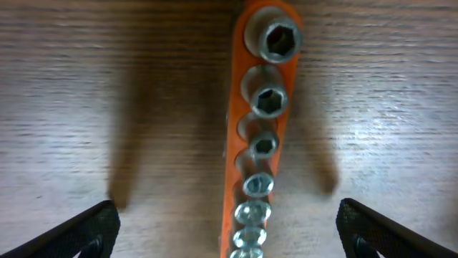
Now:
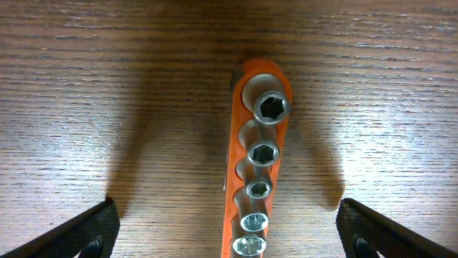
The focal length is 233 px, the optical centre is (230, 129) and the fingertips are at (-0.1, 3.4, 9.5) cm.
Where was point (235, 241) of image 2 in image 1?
[237, 209]
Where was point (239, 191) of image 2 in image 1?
[241, 154]
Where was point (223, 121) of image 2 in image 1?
[222, 74]
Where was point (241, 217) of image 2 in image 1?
[244, 180]
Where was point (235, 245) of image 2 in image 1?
[237, 213]
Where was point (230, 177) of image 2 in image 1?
[230, 139]
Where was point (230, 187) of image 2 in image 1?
[231, 151]
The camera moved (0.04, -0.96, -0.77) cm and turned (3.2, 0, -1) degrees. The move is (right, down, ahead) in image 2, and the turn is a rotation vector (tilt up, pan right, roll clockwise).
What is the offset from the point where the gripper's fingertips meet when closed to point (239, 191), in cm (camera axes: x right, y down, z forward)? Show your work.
Same point in image 1: (241, 154)
Lens distortion: small
Corrected for the turn = (241, 154) rotated by (-3.2, 0, 1) degrees = (241, 167)
Disparity in y = 167 − 191 = -24 px
Pixels from centre = 167 − 129 = 38 px
Depth = (focal length × move down − pixels from centre × move ahead) / disparity = (233 × (-0.96) − 38 × (-0.77)) / (-24) = (-223.68 − (-29.26)) / (-24) = -194.42 / (-24) = 8.1 cm
Right of the camera = (x − centre x) × depth / focal length = (239 − 230) × 8.1 / 233 = 0.3 cm
Down from the camera = (y − centre y) × depth / focal length = (191 − 129) × 8.1 / 233 = 2.2 cm
From the fingertips = (right, down, depth) − fingertips = (0.3, 2.2, 8.1) − (-0.1, 3.4, 9.5) = (0.4, -1.2, -1.4) cm
Is that point where the fingertips would close? maybe
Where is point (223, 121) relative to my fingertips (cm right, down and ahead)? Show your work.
Same point in image 1: (222, 74)
Lens distortion: small
Corrected for the turn = (222, 74) rotated by (-3.2, 0, 1) degrees = (223, 87)
Disparity in y = 87 − 121 = -34 px
Pixels from centre = 87 − 129 = -42 px
Depth = (focal length × move down − pixels from centre × move ahead) / disparity = (233 × (-0.96) − (-42) × (-0.77)) / (-34) = (-223.68 − 32.34) / (-34) = -256.02 / (-34) = 7.5 cm
Right of the camera = (x − centre x) × depth / focal length = (223 − 230) × 7.5 / 233 = -0.2 cm
Down from the camera = (y − centre y) × depth / focal length = (121 − 129) × 7.5 / 233 = -0.3 cm
From the fingertips = (right, down, depth) − fingertips = (-0.2, -0.3, 7.5) − (-0.1, 3.4, 9.5) = (-0.1, -3.7, -2.0) cm
Is that point where the fingertips would close? no
